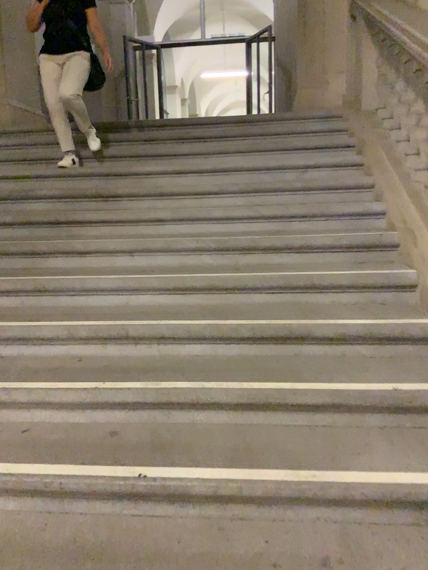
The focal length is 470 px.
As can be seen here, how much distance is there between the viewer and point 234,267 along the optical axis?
244 centimetres

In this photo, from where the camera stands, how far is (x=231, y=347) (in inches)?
79.5

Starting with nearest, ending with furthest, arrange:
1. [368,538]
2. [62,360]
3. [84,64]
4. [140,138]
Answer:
[368,538] → [62,360] → [84,64] → [140,138]

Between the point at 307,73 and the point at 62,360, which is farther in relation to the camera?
the point at 307,73

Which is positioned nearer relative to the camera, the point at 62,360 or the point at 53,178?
the point at 62,360

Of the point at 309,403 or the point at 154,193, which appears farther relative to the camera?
the point at 154,193

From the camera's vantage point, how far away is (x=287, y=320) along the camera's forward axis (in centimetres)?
208

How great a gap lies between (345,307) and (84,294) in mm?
1269

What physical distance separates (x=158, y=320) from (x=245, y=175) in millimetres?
1654

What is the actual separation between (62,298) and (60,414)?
0.72 metres

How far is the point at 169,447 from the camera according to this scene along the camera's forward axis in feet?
5.37

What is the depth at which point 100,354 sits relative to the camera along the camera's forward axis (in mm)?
2057

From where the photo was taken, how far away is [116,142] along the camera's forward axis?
4.03 metres

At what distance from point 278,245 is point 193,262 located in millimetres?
482

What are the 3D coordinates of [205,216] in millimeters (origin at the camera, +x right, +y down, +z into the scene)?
(-50, -392, 2959)

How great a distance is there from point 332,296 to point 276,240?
1.83ft

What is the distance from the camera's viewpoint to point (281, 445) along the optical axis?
5.26 ft

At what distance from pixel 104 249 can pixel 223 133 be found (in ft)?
6.17

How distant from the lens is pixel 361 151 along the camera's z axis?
349 centimetres

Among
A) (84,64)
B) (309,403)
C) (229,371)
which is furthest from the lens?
(84,64)

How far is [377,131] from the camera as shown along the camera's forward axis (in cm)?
334

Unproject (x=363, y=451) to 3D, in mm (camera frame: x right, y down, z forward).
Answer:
(496, 572, 1565)

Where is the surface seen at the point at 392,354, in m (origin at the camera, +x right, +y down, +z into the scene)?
(0.74, 0.31, 1.95)
